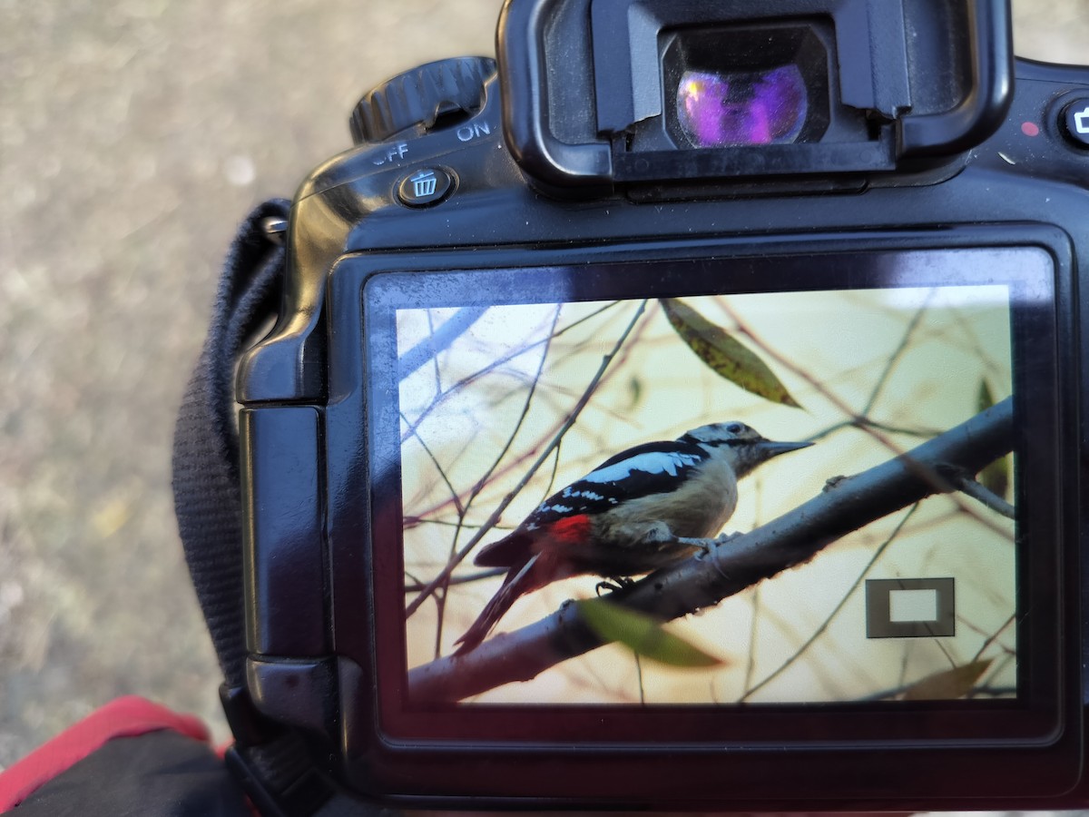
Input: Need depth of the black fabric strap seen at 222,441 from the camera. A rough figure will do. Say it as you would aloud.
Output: sixteen centimetres
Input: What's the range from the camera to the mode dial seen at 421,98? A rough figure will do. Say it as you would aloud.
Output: fifteen centimetres
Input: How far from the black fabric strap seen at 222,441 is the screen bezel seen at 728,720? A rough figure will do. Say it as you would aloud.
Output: seven centimetres
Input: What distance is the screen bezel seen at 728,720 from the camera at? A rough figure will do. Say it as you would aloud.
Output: fourteen centimetres
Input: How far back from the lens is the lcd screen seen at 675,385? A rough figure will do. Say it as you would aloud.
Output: fourteen centimetres
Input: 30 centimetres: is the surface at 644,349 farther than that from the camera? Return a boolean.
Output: false
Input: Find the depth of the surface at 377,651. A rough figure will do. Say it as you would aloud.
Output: fifteen centimetres
